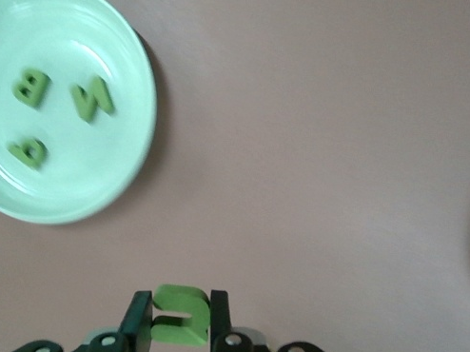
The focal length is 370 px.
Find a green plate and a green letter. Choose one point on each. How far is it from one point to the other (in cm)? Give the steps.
Green plate: at (50, 26), depth ≈ 31.6 cm
Green letter: at (87, 101), depth ≈ 31.3 cm
Difference across the image ≈ 7.4 cm
Depth difference = 31.6 - 31.3 = 0.3 cm
Total distance = sqrt(difference across the image^2 + depth difference^2) = sqrt(7.4^2 + 0.3^2) = 7.4 cm
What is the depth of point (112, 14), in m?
0.289
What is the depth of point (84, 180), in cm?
32.4
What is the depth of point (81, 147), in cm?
32.4
